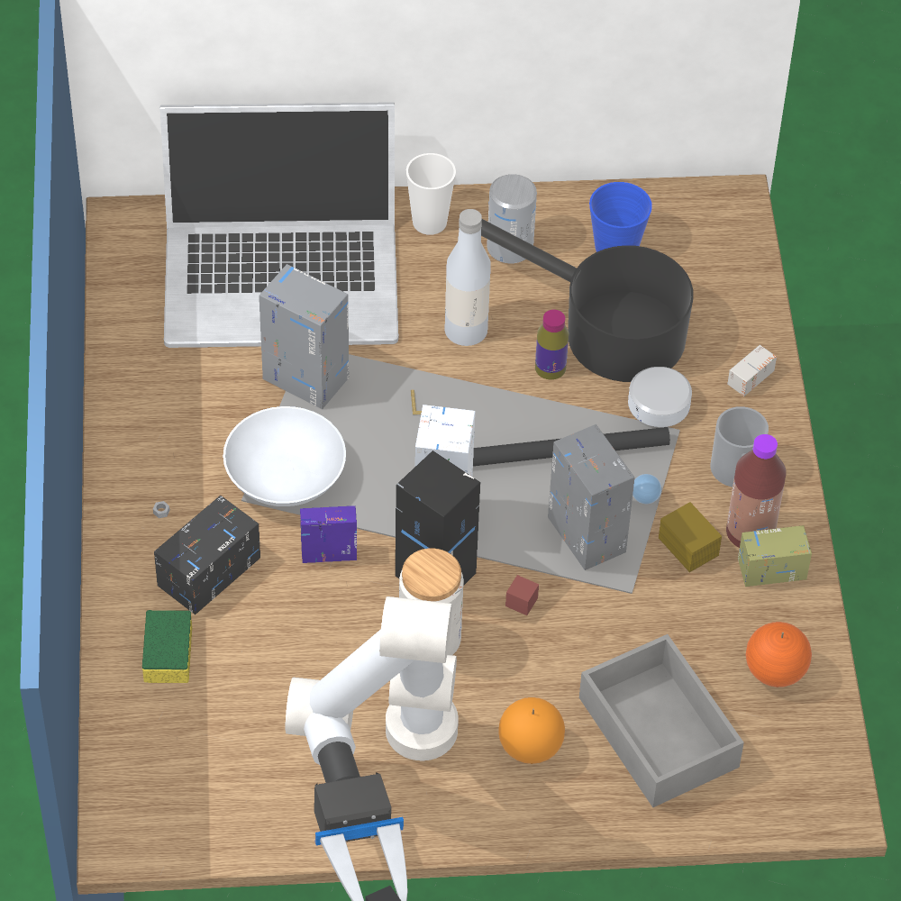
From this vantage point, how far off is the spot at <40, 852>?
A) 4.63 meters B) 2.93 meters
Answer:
A) 4.63 meters
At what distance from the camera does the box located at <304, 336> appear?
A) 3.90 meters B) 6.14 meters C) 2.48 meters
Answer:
A) 3.90 meters
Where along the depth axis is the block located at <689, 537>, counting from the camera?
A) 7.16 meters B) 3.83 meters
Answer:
B) 3.83 meters
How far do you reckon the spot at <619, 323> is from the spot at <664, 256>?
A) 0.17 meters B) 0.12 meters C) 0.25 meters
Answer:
B) 0.12 meters
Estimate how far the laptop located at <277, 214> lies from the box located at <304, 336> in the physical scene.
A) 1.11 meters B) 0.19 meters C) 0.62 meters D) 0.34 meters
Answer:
D) 0.34 meters
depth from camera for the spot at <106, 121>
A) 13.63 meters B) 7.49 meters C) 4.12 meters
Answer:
C) 4.12 meters
